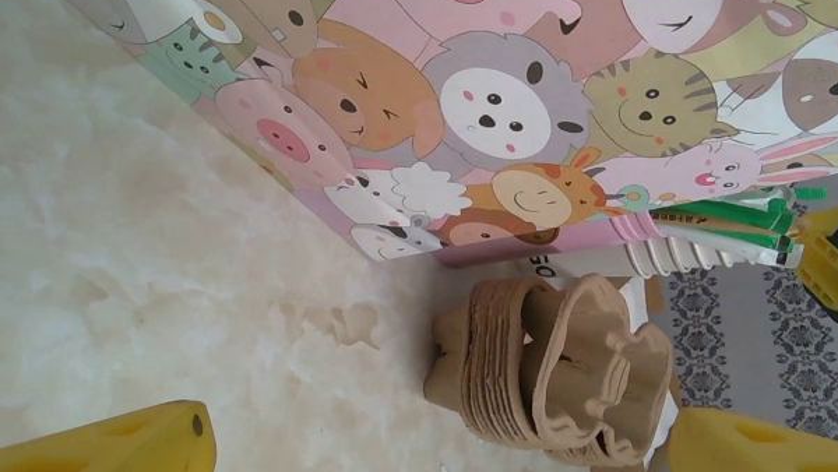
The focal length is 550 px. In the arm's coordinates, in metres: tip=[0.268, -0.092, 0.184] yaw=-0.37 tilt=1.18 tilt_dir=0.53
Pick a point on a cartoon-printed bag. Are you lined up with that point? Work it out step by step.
Cartoon-printed bag: pixel (476, 76)
Where the gripper would land, going straight down: (16, 425)
Error right in the image ≈ 0.062 m
Error up in the image ≈ 0.120 m
Image right, in the arm's axes = (cos(yaw), sin(yaw)) = (cos(-0.37), sin(-0.37)) = (0.932, -0.362)
Image up, in the arm's axes = (-sin(yaw), cos(yaw)) = (0.362, 0.932)
Move = error right × image right + error up × image up = 0.062 × (0.932, -0.362) + 0.120 × (0.362, 0.932) = (0.101, 0.089) m
Target = tip + move = (0.268, -0.092) + (0.101, 0.089) = (0.369, -0.003) m
Length of the move = √(0.101² + 0.089²) = 0.135 m
Lined up (within 0.02 m)? 0.135 ≥ 0.02, so no
